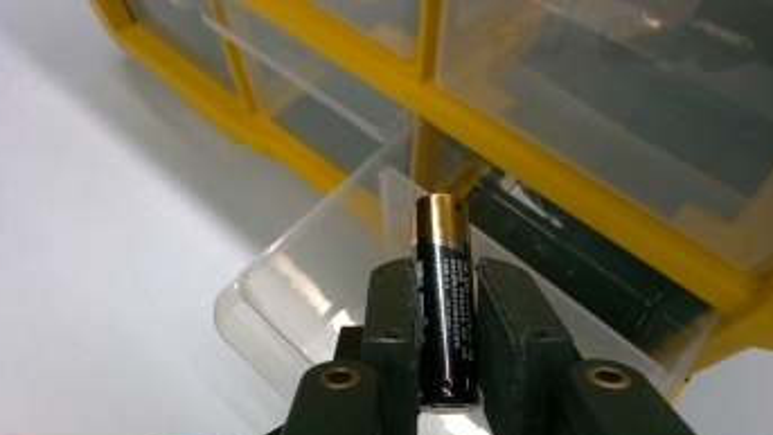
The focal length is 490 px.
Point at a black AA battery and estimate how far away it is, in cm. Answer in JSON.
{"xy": [440, 212], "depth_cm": 9.6}
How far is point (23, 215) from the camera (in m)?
0.278
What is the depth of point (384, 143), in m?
0.176
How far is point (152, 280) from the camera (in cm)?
26.0
